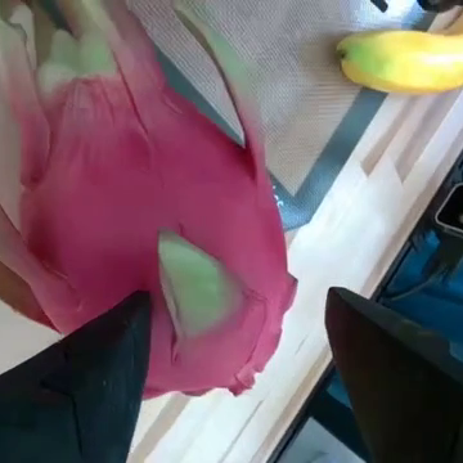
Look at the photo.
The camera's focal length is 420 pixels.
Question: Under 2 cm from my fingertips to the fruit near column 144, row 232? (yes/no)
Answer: No

